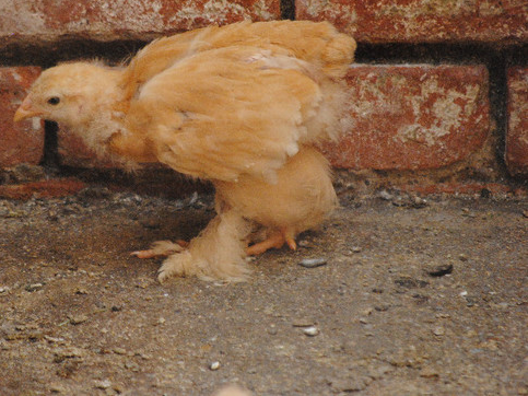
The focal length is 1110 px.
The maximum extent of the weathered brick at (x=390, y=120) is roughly 21 centimetres.
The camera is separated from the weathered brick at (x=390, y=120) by 56 centimetres.
